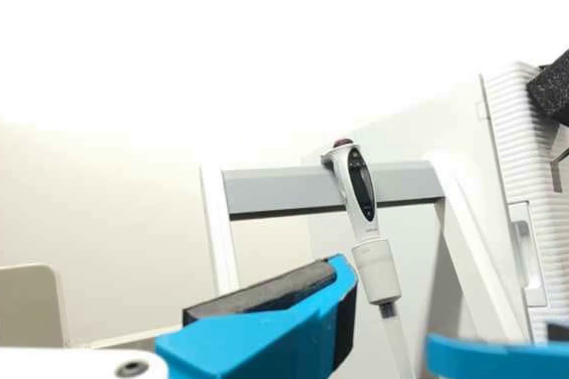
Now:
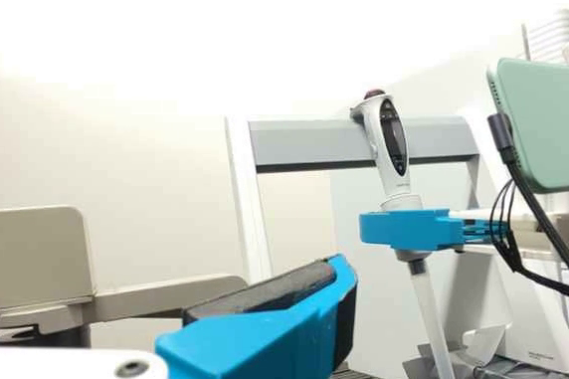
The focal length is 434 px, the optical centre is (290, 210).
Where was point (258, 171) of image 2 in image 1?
[231, 219]
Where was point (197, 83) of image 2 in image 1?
[176, 123]
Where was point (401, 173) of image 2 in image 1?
[369, 219]
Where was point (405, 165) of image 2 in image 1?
[373, 211]
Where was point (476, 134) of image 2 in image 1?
[442, 178]
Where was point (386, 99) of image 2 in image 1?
[354, 149]
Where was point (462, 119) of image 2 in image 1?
[428, 163]
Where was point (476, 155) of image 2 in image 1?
[443, 198]
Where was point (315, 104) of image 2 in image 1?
[292, 142]
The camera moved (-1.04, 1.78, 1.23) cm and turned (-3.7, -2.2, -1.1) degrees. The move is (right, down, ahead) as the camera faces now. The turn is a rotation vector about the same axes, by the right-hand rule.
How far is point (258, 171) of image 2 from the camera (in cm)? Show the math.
In image 1: (231, 219)
Lens distortion: small
Corrected for the turn = (231, 219) rotated by (3.7, 2.2, 1.1) degrees = (248, 190)
Parallax in y = 190 - 171 = 19 px
Pixels from centre = 190 - 210 = -20 px
Depth = (focal length · move down - pixels from centre · move ahead) / parallax = (434 · 1.78 - (-20) · 1.23) / 19 = (772.52 - (-24.6)) / 19 = 797.12 / 19 = 42.0 cm
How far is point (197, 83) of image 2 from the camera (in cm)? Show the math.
In image 1: (176, 123)
Lens distortion: small
Corrected for the turn = (176, 123) rotated by (3.7, 2.2, 1.1) degrees = (194, 92)
Parallax in y = 92 - 83 = 9 px, too small to triangulate
Depth by eye ≈ 93.0 cm
